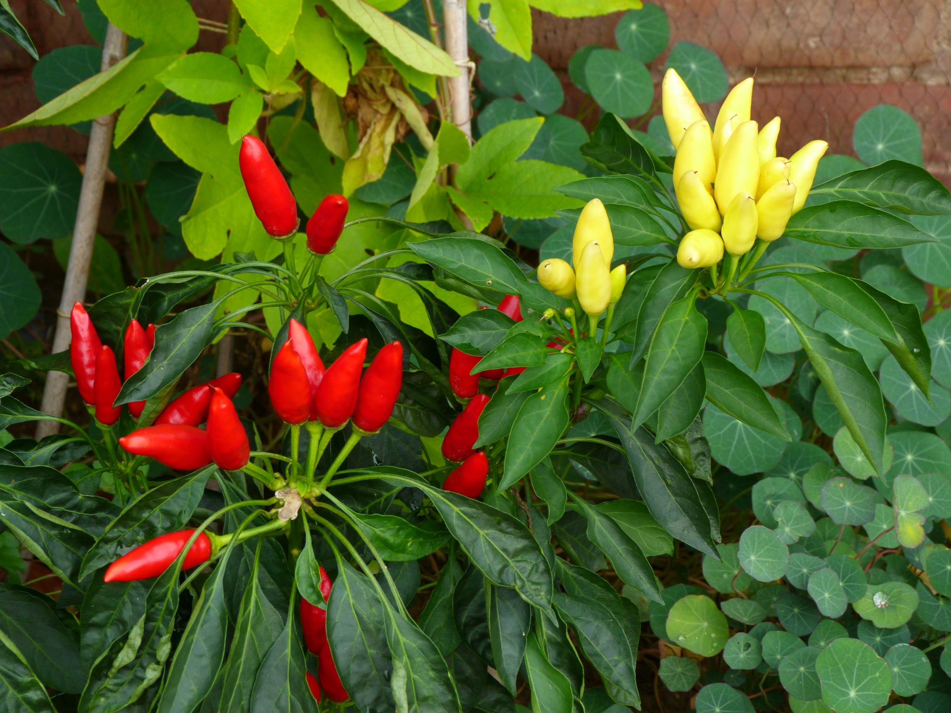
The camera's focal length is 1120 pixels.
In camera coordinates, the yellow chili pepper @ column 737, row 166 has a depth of forty centimetres.
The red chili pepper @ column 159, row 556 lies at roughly forty centimetres from the camera.
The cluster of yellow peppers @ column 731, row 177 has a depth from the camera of forty centimetres.
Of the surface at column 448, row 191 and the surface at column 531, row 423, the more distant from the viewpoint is the surface at column 448, row 191.
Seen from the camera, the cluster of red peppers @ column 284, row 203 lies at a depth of forty-seven centimetres.
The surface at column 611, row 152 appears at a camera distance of forty-eight centimetres.
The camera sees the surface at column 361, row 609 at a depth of forty-two centimetres.
